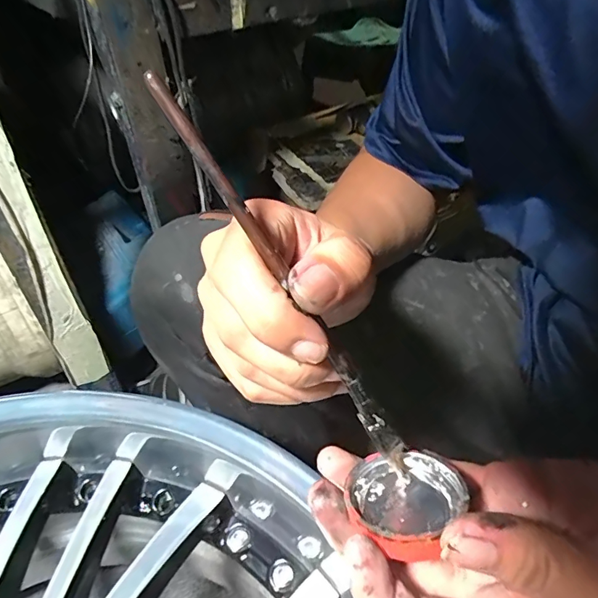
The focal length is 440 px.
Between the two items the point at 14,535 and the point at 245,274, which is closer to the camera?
the point at 245,274

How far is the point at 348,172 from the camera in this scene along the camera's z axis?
15.84 inches

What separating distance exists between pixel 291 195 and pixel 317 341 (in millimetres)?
631

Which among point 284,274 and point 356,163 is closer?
point 284,274

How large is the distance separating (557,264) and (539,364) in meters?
0.086

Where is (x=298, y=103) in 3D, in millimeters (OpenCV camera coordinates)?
(-3, -616, 1388)

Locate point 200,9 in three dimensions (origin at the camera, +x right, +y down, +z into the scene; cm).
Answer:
(-9.5, -28.0, 42.3)

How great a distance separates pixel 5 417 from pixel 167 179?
0.293m

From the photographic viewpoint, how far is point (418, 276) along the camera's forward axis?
0.381 metres

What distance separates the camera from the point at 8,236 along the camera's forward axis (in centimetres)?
40.2

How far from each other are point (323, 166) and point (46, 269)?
1.716ft

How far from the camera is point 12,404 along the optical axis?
1.019 feet

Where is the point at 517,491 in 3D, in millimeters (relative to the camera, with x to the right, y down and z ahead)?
(93, 81, 192)

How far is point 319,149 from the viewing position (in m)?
0.856

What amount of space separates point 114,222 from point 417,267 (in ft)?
2.188

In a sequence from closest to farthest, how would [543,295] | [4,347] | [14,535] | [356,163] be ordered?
1. [14,535]
2. [543,295]
3. [356,163]
4. [4,347]

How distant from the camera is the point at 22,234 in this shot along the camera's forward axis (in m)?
0.406

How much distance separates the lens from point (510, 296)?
40.4 cm

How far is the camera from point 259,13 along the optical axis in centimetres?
46.1

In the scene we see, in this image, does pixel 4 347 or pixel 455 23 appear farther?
pixel 4 347

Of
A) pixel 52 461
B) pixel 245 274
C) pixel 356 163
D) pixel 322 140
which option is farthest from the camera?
pixel 322 140

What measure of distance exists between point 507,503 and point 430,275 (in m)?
0.224

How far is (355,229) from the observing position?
0.294 m
